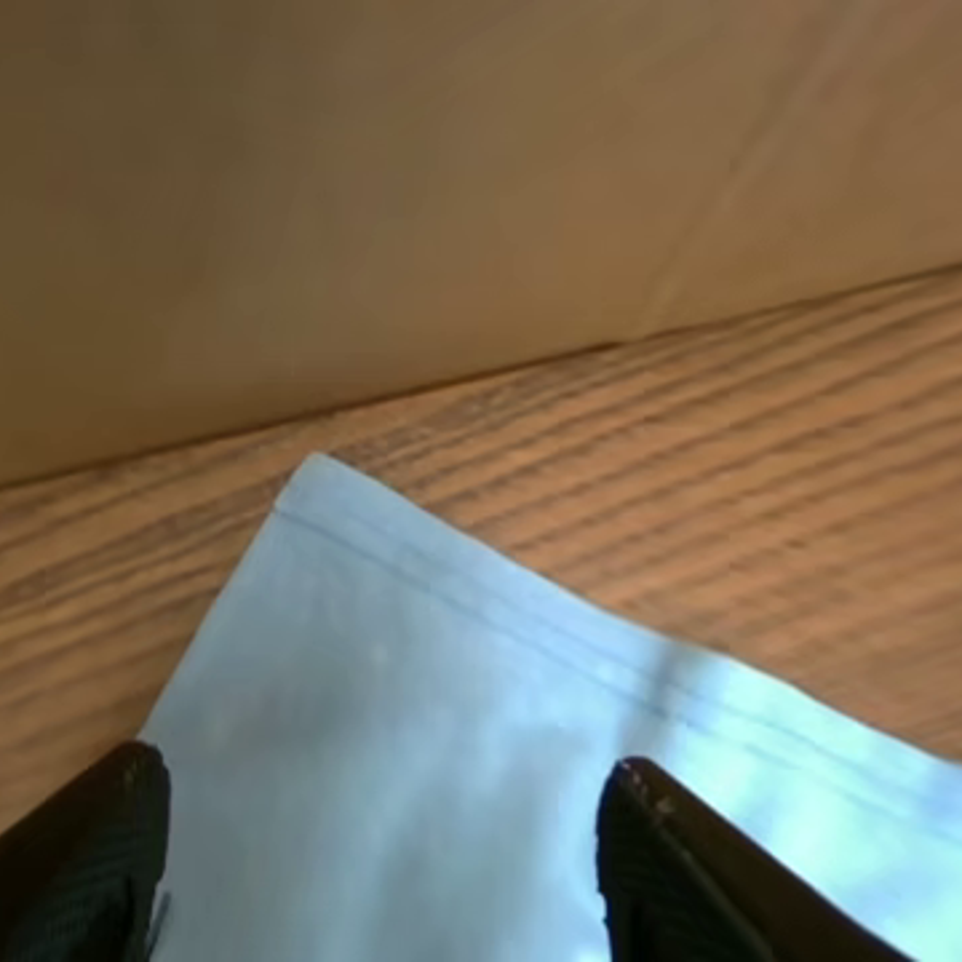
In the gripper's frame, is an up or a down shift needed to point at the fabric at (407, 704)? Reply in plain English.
In the gripper's frame, pointing straight at the fabric at (407, 704) requires the gripper to move down.
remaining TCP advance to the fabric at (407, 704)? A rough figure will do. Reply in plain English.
Depth-wise, along the approach, the fabric lies in front of the fingers by 70 millimeters.
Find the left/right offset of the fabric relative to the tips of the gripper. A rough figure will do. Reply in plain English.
The sideways correction needed to align the end effector with the fabric is 4 millimeters right.
